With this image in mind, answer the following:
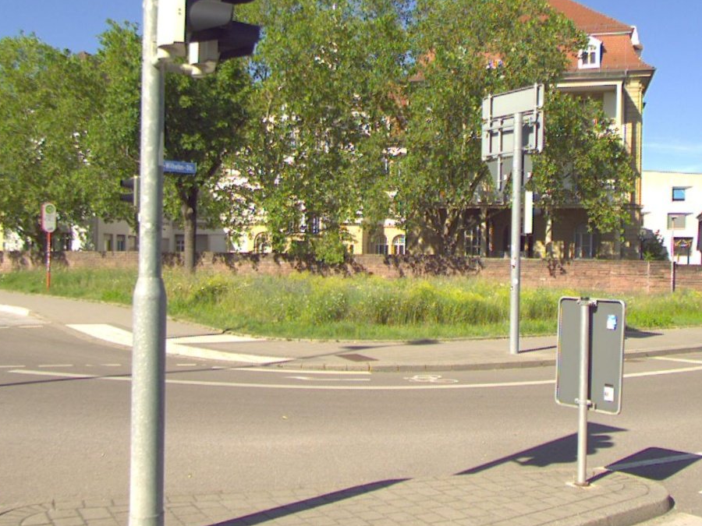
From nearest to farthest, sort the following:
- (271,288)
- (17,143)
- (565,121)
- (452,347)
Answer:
(452,347)
(271,288)
(565,121)
(17,143)

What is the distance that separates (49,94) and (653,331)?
49698mm

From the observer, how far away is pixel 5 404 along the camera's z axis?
815 cm

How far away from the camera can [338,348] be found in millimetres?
14683

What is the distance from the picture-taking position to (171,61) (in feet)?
12.2

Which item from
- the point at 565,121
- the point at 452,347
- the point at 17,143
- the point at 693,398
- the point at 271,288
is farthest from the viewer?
the point at 17,143

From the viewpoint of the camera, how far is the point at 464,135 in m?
39.1

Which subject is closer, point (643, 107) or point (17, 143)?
point (17, 143)

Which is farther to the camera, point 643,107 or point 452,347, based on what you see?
point 643,107

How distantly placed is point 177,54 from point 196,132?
25081 mm

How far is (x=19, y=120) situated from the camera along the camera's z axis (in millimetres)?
49507

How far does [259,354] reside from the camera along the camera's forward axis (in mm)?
13758

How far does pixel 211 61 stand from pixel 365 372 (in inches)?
357

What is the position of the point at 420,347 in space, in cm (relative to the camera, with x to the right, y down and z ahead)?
(135, 160, 1511)

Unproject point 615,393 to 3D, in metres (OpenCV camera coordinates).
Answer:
(3.59, 1.72, 10.58)

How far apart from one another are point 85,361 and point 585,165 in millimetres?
36152

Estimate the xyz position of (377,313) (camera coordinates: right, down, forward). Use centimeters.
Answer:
(60, 115, 1803)

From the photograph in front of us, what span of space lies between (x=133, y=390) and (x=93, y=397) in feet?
2.01

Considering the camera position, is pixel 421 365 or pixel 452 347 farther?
pixel 452 347

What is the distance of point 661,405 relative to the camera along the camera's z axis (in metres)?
9.49

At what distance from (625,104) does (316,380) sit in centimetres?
4918

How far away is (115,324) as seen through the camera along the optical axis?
17.3 metres

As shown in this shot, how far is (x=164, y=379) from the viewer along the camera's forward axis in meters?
10.5
